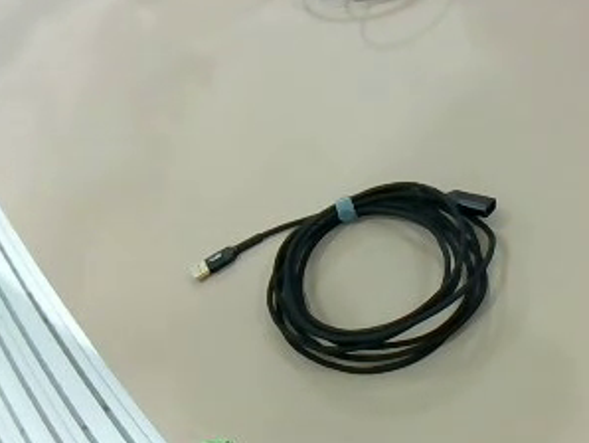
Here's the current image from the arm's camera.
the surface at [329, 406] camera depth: 438 millimetres
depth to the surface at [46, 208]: 649 millimetres
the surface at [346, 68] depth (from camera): 633 millimetres
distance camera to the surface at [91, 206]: 627 millimetres
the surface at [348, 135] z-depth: 578 millimetres
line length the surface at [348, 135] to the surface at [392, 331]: 202 millimetres
